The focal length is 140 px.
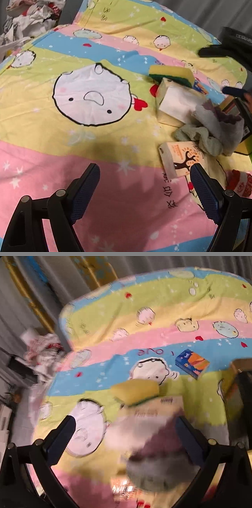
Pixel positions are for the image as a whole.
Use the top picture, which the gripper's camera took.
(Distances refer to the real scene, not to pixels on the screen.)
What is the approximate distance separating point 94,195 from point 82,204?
64 millimetres

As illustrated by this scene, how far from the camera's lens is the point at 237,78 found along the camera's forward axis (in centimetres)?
56.5

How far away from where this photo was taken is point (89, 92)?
227 millimetres

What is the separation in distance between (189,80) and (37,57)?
32.4 cm

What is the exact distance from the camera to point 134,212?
5.30 inches

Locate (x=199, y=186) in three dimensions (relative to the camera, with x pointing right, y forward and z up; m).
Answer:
(0.052, 0.083, -0.044)

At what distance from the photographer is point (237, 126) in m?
0.190

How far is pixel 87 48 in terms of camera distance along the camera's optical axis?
311 millimetres

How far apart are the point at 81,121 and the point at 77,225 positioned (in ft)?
0.443

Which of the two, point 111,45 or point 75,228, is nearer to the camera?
point 75,228

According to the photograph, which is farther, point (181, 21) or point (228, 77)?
point (228, 77)

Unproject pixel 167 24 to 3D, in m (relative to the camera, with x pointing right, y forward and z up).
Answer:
(0.157, 0.438, 0.424)

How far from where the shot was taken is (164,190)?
163mm

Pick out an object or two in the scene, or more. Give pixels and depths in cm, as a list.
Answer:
- orange tissue pack [180,158]: 17.1 cm
- white tissue pack [176,104]: 21.0 cm
- yellow-green sponge [170,74]: 24.9 cm
- pale green cloth [200,138]: 18.5 cm
- cartoon bedsheet [79,131]: 18.0 cm

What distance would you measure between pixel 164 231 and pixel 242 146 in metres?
0.284

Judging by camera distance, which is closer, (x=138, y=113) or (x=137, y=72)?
(x=138, y=113)

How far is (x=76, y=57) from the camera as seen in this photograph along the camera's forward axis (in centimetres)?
27.2

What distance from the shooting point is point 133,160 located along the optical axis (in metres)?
0.181
